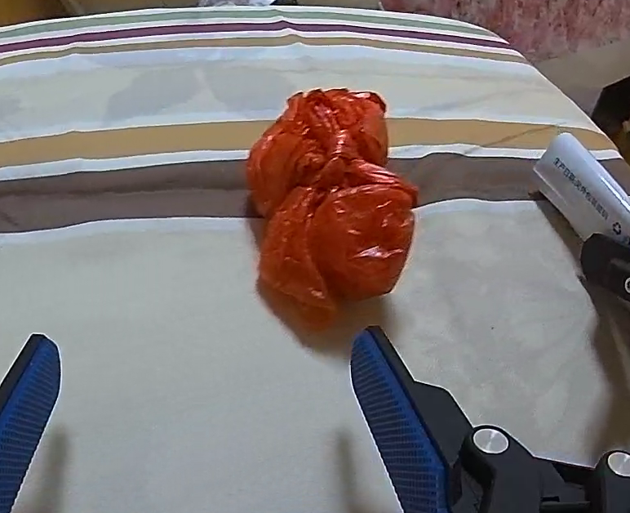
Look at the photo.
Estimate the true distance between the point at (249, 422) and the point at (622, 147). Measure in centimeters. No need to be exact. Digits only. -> 181
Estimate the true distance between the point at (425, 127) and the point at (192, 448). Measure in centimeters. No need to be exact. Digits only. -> 18
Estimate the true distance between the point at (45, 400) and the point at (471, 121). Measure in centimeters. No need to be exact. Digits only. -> 23
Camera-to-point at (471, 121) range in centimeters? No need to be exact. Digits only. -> 25
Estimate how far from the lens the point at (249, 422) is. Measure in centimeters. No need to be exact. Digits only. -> 13
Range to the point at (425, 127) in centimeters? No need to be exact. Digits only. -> 23
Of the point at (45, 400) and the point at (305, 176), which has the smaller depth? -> point at (45, 400)
